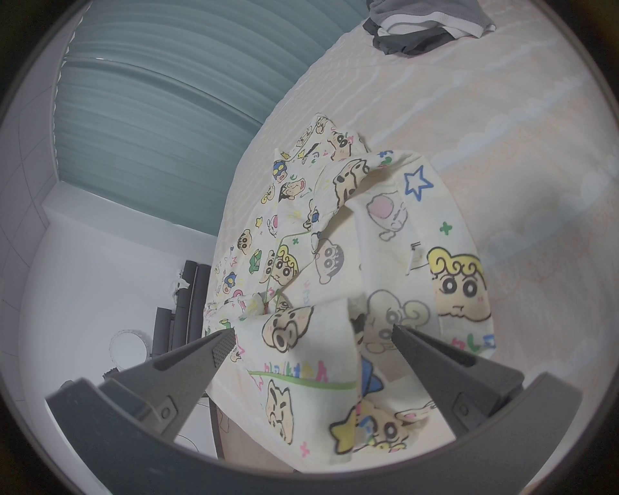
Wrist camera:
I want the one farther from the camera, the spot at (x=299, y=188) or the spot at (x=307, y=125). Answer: The spot at (x=307, y=125).
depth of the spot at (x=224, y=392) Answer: About 273 mm.
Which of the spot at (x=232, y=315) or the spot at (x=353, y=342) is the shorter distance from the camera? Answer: The spot at (x=353, y=342).
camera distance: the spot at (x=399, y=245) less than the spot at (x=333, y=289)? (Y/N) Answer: Y.
